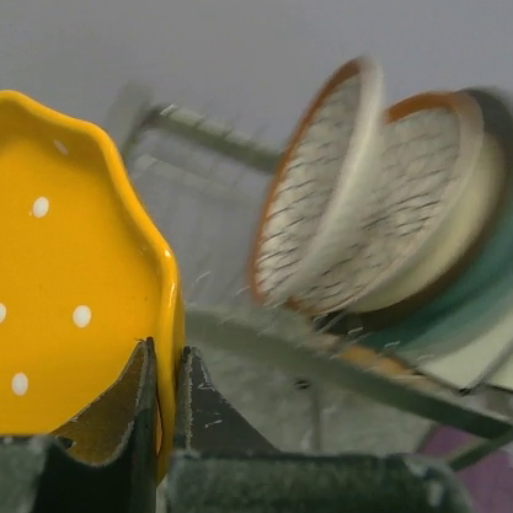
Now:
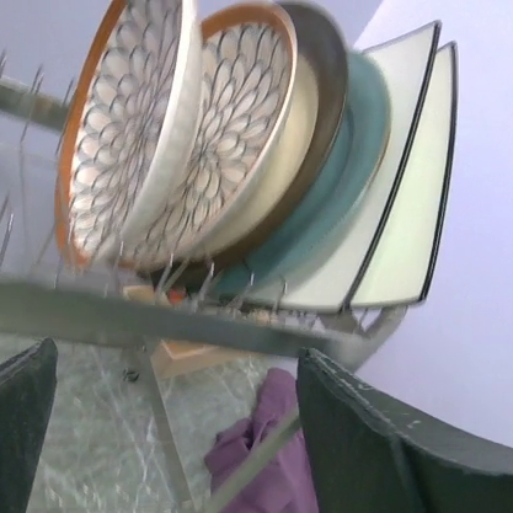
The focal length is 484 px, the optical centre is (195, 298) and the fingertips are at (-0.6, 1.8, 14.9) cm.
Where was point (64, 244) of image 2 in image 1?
[252, 277]
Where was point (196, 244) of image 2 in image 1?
[352, 302]
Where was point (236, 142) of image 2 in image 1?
[409, 216]
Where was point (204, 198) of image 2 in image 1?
[373, 260]
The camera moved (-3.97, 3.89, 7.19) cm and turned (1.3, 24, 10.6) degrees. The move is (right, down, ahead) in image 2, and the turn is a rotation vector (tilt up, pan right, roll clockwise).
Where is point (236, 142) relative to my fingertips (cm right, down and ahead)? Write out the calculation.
Match in image 1: (409, 216)
Lens distortion: small
Without the rotation = (409, 216) rotated by (-1.3, -24, -10.6) degrees = (179, 217)
Disparity in y = 217 - 142 = 75 px
Pixels from centre = 217 - 298 = -81 px
Depth = (focal length * move down - pixels from centre * move ahead) / disparity = (484 * 3.89 - (-81) * 7.19) / 75 = (1882.76 - (-582.39)) / 75 = 2465.15 / 75 = 32.9 cm
Right of the camera = (x - centre x) * depth / focal length = (236 - 195) * 32.9 / 484 = 2.8 cm
Down from the camera = (y - centre y) * depth / focal length = (142 - 298) * 32.9 / 484 = -10.6 cm
From the fingertips = (right, down, depth) - fingertips = (2.8, -10.6, 32.9) - (-0.6, 1.8, 14.9) = (3.4, -12.4, 18.0) cm
Is that point where the fingertips would close? no
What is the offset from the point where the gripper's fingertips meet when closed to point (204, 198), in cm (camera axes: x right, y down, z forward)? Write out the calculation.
Match in image 1: (373, 260)
Lens distortion: small
Without the rotation = (373, 260) rotated by (-1.3, -24, -10.6) degrees = (155, 261)
Disparity in y = 261 - 198 = 63 px
Pixels from centre = 261 - 298 = -37 px
Depth = (focal length * move down - pixels from centre * move ahead) / disparity = (484 * 3.89 - (-37) * 7.19) / 63 = (1882.76 - (-266.03)) / 63 = 2148.79 / 63 = 34.1 cm
Right of the camera = (x - centre x) * depth / focal length = (204 - 195) * 34.1 / 484 = 0.6 cm
Down from the camera = (y - centre y) * depth / focal length = (198 - 298) * 34.1 / 484 = -7.0 cm
From the fingertips = (right, down, depth) - fingertips = (0.6, -7.0, 34.1) - (-0.6, 1.8, 14.9) = (1.2, -8.8, 19.2) cm
Is that point where the fingertips would close? no
